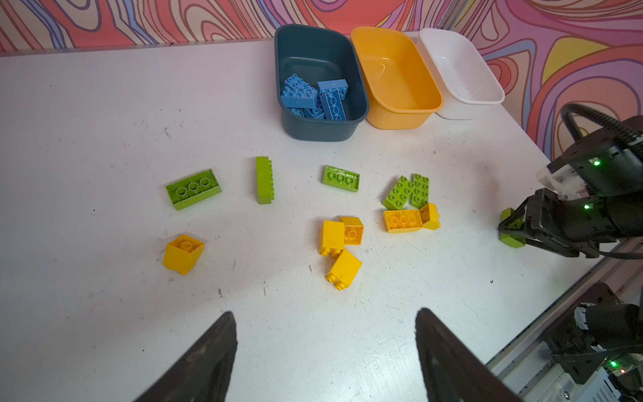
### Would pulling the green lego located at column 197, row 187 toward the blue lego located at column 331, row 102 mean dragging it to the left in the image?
no

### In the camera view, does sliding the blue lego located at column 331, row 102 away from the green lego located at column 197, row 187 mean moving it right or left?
right

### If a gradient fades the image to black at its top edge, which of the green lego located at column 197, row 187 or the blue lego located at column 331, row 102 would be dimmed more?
the blue lego

